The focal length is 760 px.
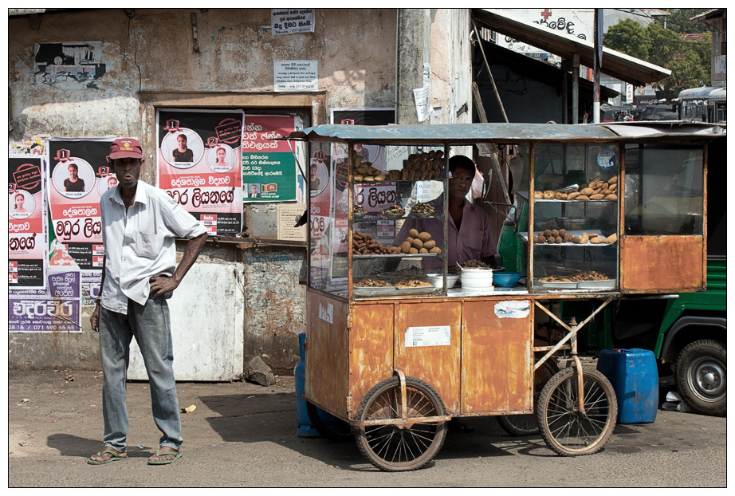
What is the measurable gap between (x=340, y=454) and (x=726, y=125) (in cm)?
382

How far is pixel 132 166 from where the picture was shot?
4.80 m

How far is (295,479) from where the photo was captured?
454 cm

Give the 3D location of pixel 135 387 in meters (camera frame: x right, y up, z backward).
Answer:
(-2.21, -1.33, -7.23)

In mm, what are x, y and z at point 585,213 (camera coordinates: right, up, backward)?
(1548, 246, -5395)

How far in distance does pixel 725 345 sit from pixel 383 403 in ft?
10.4

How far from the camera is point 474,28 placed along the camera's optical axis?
38.3ft

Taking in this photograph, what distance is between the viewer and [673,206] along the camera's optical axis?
5.61 metres

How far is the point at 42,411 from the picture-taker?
20.8 feet

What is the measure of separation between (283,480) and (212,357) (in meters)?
3.07

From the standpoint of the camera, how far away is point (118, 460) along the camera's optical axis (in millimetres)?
4887

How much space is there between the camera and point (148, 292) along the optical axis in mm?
4777

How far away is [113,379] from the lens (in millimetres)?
4836

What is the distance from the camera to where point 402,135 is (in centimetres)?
454

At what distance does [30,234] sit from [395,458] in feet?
14.7

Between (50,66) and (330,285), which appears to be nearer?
(330,285)

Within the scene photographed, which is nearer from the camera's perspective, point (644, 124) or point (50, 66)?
point (644, 124)

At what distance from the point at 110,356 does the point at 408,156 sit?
2365 millimetres

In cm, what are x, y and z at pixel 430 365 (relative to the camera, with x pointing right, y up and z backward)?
(41, -76, -488)

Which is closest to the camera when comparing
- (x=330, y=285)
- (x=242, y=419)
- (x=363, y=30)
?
(x=330, y=285)

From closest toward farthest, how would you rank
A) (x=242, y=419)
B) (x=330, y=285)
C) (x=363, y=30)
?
(x=330, y=285)
(x=242, y=419)
(x=363, y=30)

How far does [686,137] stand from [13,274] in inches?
246

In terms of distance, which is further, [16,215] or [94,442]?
[16,215]
